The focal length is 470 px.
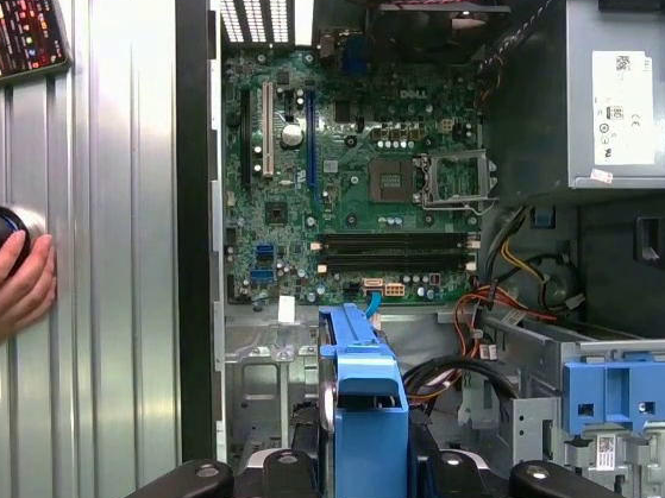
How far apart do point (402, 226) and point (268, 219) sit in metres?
0.13

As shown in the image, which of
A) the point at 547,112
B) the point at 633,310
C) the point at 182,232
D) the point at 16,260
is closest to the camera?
the point at 182,232

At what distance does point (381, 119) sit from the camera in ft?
1.48

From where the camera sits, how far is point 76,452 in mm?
452

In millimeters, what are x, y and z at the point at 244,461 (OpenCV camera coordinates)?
(-81, 195, 426)

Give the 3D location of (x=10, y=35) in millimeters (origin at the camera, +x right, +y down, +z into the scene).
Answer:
(-303, -201, 436)

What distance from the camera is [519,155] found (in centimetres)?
39.1

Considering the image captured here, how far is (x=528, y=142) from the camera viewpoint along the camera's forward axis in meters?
0.38

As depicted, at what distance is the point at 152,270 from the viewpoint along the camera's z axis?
45.5 centimetres

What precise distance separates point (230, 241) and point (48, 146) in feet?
0.67

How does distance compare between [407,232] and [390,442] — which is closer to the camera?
[390,442]

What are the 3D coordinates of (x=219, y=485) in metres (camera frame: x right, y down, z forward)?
(-0.024, 0.051, 0.100)

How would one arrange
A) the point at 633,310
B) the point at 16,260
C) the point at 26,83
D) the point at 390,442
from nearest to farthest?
the point at 390,442 → the point at 633,310 → the point at 16,260 → the point at 26,83

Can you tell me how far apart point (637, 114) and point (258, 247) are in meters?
0.31

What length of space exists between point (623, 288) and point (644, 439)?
0.13 meters

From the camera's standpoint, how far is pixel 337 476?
5.15 inches

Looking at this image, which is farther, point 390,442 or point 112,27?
point 112,27

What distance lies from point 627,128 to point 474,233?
161 millimetres

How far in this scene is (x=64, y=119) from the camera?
451 mm

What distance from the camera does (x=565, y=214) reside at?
476 millimetres

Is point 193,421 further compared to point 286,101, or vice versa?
point 286,101

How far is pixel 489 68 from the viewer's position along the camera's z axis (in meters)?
0.44

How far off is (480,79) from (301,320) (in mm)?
288
